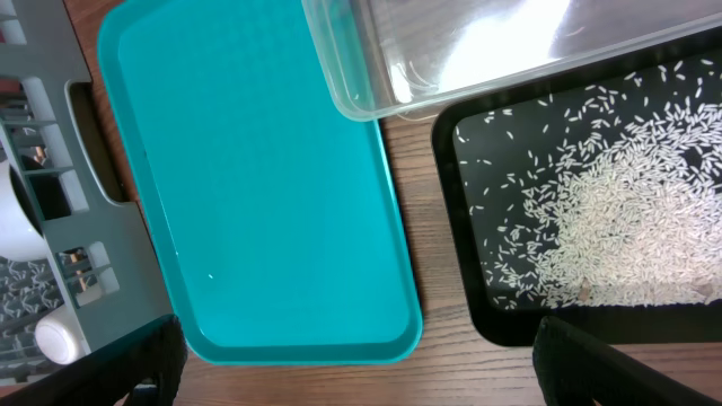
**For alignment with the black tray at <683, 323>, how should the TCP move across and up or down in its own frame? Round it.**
Right: 0.23 m and down: 0.11 m

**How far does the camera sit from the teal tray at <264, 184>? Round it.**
0.37 m

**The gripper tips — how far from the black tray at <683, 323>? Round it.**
0.28 m

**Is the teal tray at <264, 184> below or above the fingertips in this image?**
Above

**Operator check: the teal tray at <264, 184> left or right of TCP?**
Left

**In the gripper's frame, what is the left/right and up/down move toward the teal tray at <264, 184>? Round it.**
Left: 0.10 m and down: 0.07 m

